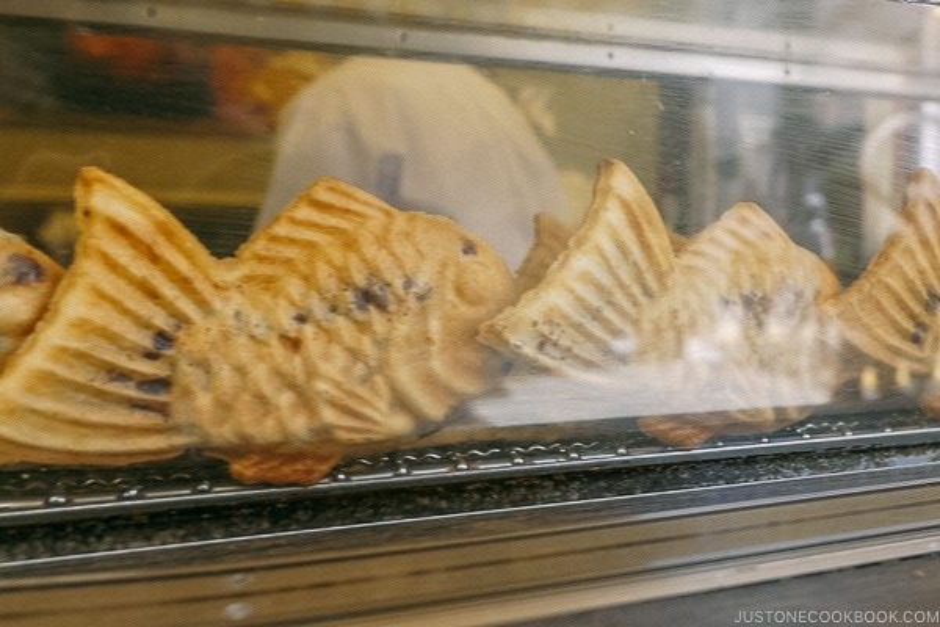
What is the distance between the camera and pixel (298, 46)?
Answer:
about 44.2 cm
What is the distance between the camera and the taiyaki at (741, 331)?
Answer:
about 47.4 cm
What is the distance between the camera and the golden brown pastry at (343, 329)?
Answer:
about 42.2 cm
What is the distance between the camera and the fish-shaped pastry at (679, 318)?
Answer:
about 45.9 cm
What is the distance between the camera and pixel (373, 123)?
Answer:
about 45.9 cm
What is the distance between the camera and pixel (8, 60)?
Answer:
about 41.5 cm
